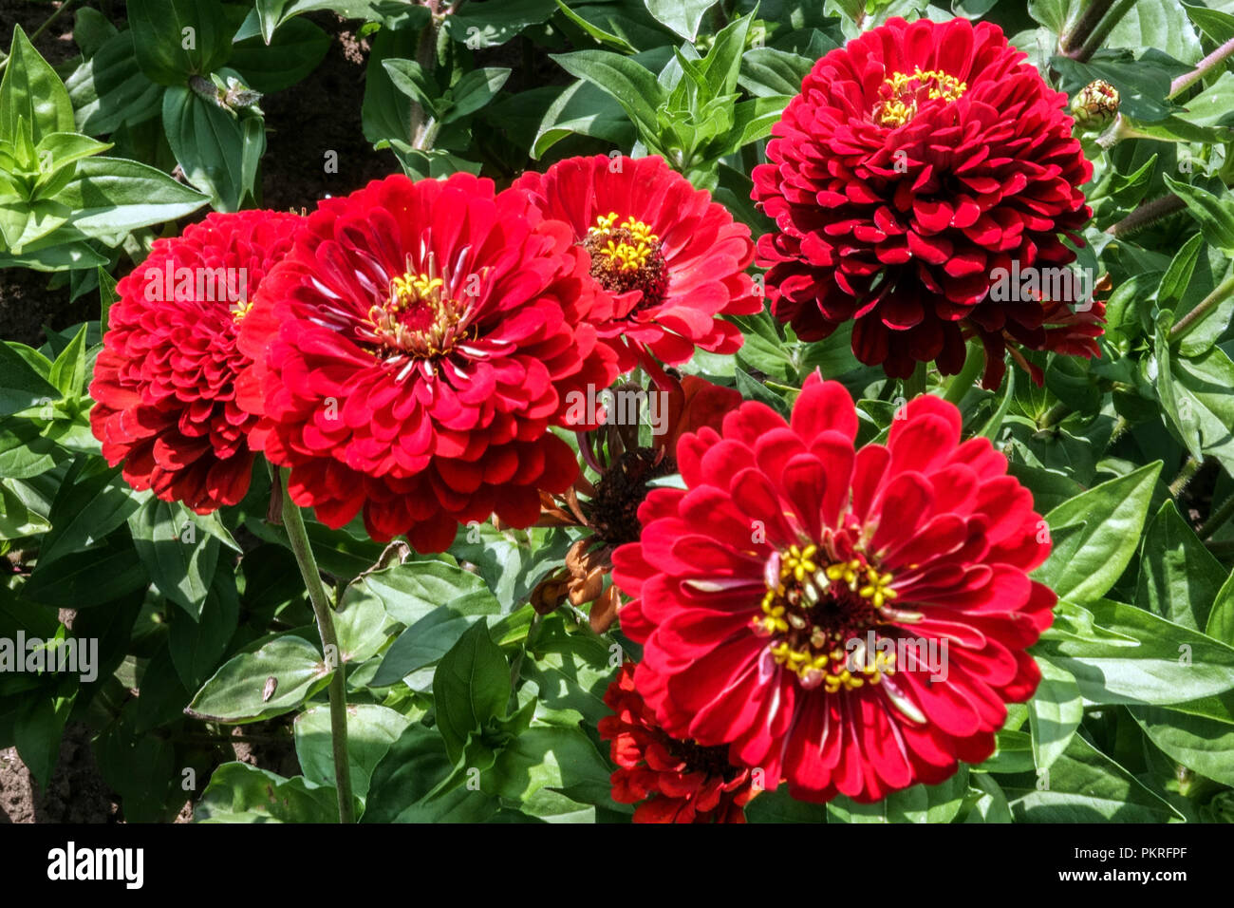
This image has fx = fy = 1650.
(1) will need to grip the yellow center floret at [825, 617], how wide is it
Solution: 31mm
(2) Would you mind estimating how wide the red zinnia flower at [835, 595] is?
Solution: 88mm
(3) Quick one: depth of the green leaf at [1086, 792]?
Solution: 407mm
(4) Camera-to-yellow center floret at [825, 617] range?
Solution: 336mm
